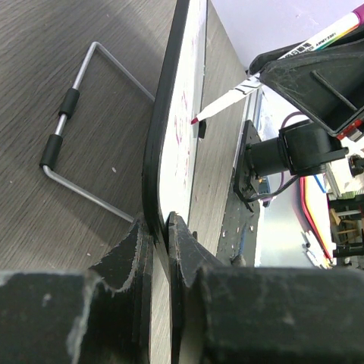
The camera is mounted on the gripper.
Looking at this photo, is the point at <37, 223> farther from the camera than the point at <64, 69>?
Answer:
no
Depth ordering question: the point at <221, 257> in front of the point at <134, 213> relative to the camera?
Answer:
no
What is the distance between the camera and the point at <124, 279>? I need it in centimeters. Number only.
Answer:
6.9
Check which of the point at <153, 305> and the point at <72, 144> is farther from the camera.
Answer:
point at <153, 305>
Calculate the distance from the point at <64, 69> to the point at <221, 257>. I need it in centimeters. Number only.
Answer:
29.1
